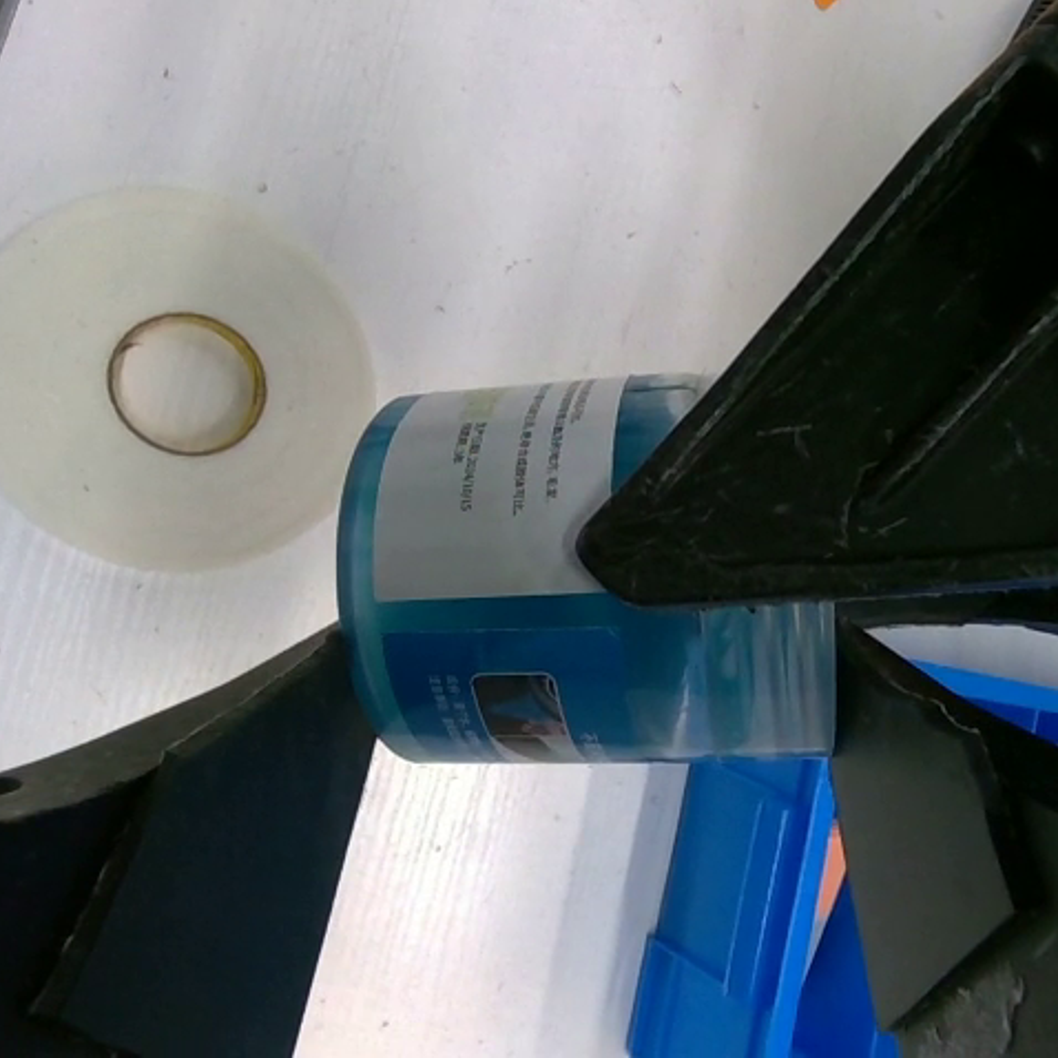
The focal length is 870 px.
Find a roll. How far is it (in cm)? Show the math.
Location: (162, 470)
Endpoints: (74, 204), (250, 557)
Span in pixels = sqrt((250 - 74)^2 + (557 - 204)^2) = 394 px
Actual span: about 10.9 cm
Distance = focal length * actual span / span in pixels = 870 * 10.9 / 394 = 24.1 cm
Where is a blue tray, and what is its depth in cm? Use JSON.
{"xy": [758, 846], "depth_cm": 3.3}
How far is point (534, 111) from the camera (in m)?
0.319
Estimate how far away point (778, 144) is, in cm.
39.0
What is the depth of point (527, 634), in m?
0.123
